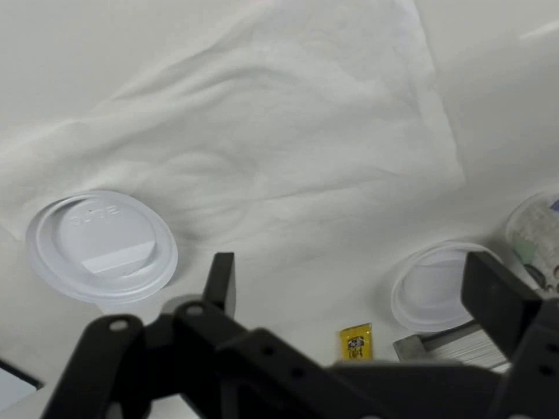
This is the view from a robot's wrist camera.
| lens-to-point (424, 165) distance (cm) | 29.1 |
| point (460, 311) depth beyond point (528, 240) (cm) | 7.6 |
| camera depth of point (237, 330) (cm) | 10.6 |
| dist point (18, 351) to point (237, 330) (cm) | 32.6 |
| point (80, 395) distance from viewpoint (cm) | 8.4 |
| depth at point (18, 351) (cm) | 34.5 |
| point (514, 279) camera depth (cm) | 13.3 |
